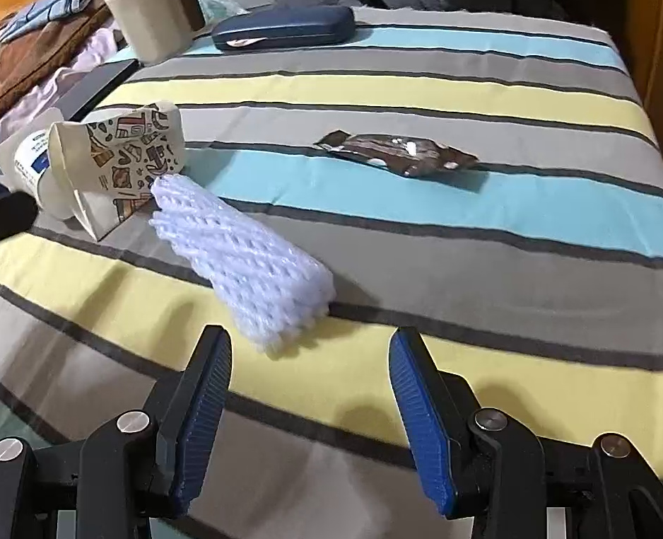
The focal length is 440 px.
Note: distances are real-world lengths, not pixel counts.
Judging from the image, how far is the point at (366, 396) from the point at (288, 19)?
35.2 centimetres

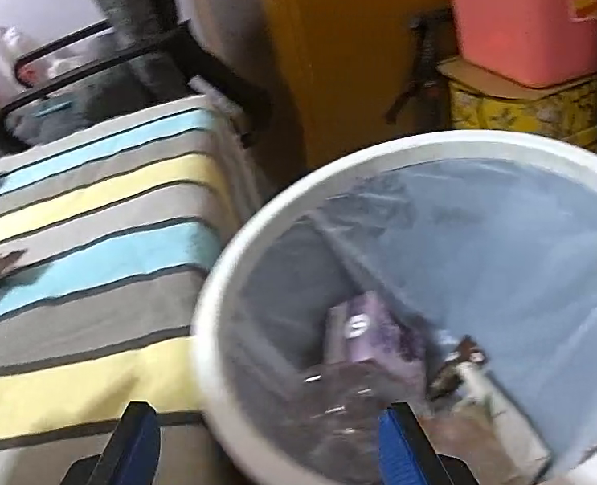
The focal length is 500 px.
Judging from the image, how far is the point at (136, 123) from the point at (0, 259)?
23.5 centimetres

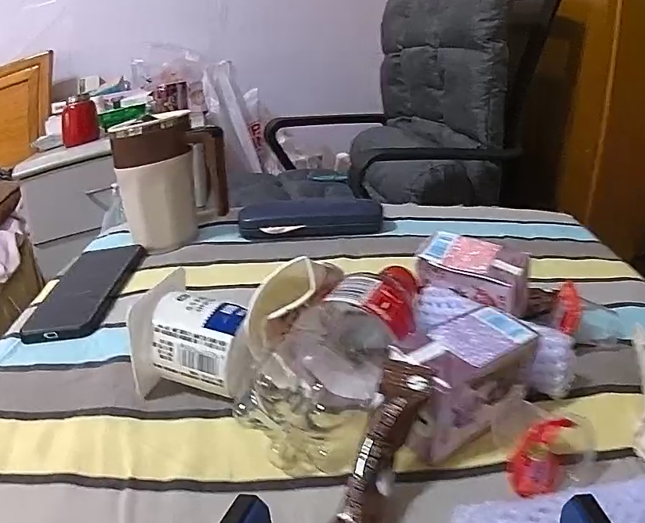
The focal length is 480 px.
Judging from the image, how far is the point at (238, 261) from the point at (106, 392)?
19.5 centimetres

